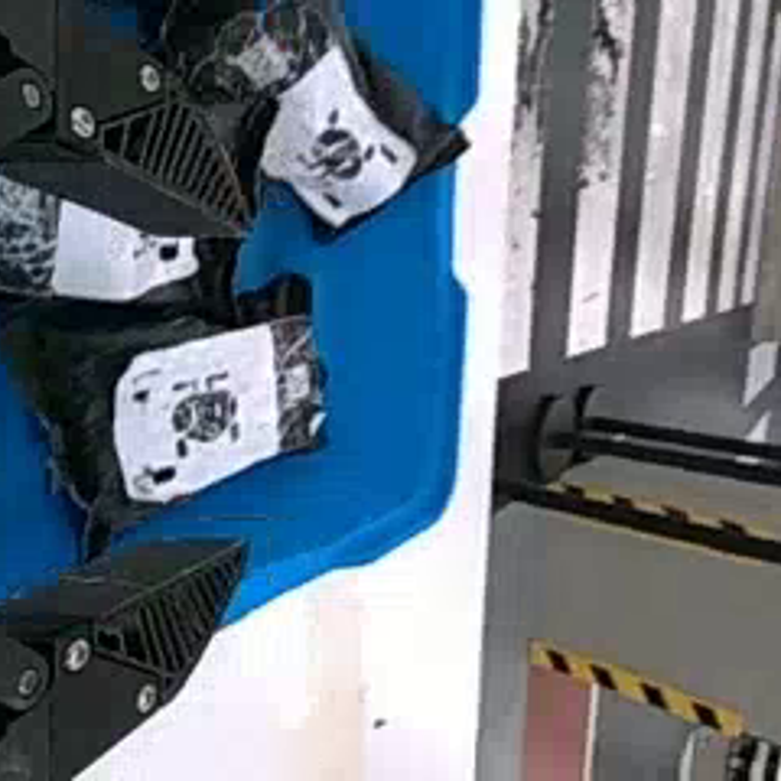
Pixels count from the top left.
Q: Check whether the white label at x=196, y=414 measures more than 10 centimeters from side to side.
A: No.
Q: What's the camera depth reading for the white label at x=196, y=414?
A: 25.5 centimeters.
